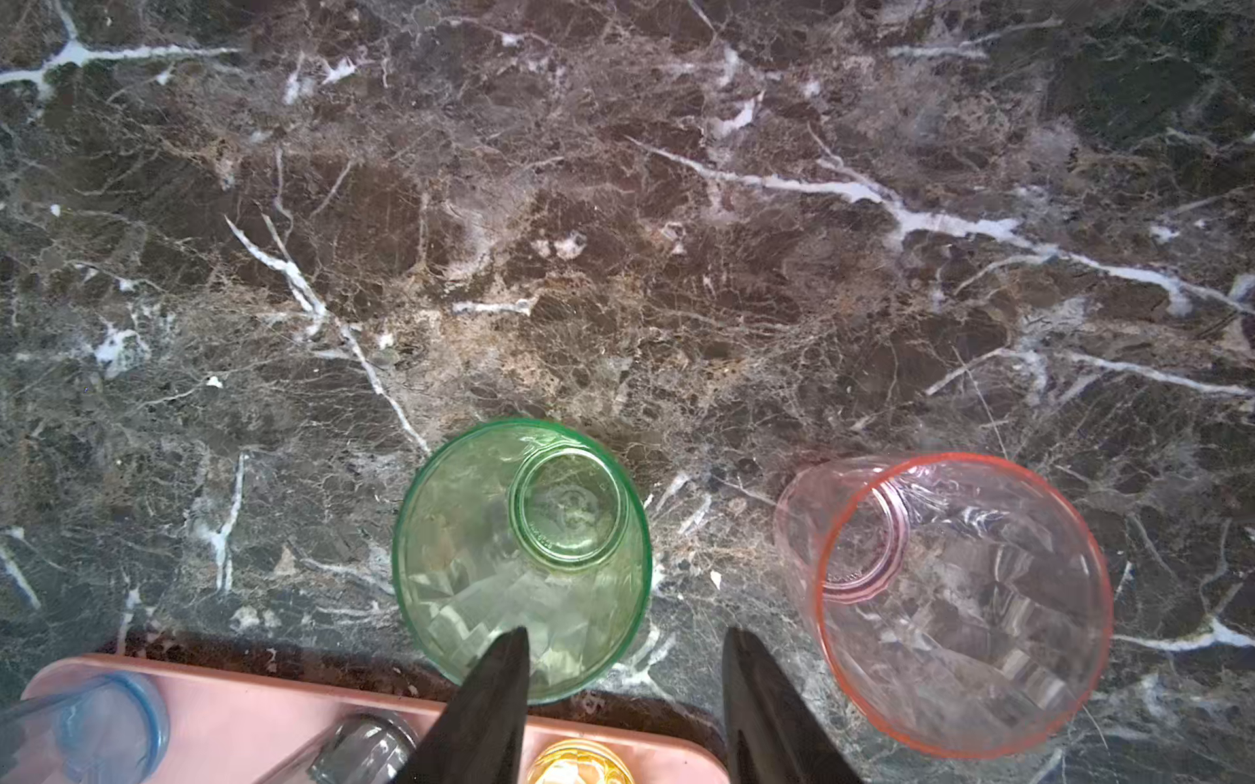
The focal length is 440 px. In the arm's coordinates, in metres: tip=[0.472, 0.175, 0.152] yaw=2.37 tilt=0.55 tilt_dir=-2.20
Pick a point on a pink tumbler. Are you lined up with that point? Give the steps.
Pink tumbler: pixel (952, 586)
Where the gripper would land: (629, 590)
Gap right in the image ≈ 0.152 m
Gap up in the image ≈ -0.023 m
Image right, in the arm's axes = (cos(yaw), sin(yaw)) = (cos(2.37), sin(2.37)) = (-0.717, 0.697)
Image up, in the arm's axes = (-sin(yaw), cos(yaw)) = (-0.697, -0.717)
Move = gap right * image right + gap up * image up = 0.152 * (-0.717, 0.697) + (-0.023) * (-0.697, -0.717) = (-0.093, 0.122) m
Target = tip + move = (0.472, 0.175) + (-0.093, 0.122) = (0.379, 0.297) m
Length of the move = sqrt((-0.093)^2 + 0.122^2) = 0.153 m
Lined up (within 0.02 m)? 0.153 >= 0.02, so no
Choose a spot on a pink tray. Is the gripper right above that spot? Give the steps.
Pink tray: pixel (242, 720)
Where the gripper would land: (629, 590)
Gap right in the image ≈ -0.214 m
Gap up in the image ≈ -0.094 m
Image right, in the arm's axes = (cos(yaw), sin(yaw)) = (cos(2.37), sin(2.37)) = (-0.717, 0.697)
Image up, in the arm's axes = (-sin(yaw), cos(yaw)) = (-0.697, -0.717)
Move = gap right * image right + gap up * image up = -0.214 * (-0.717, 0.697) + (-0.094) * (-0.697, -0.717) = (0.219, -0.082) m
Target = tip + move = (0.472, 0.175) + (0.219, -0.082) = (0.691, 0.093) m
Length of the move = sqrt(0.219^2 + (-0.082)^2) = 0.234 m
Lined up (within 0.02 m)? 0.234 >= 0.02, so no
